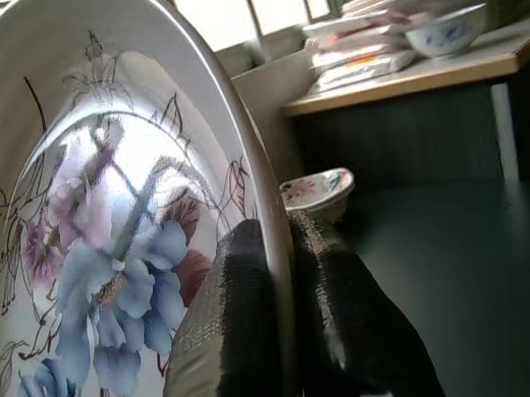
The small bowl at [446, 35] appears at a camera distance of 61.2 centimetres.
To fit around the small bowl at [446, 35], the fingers should spread 6.0 centimetres.
The flowered plate at [93, 160] appears at a camera distance of 14.9 centimetres.
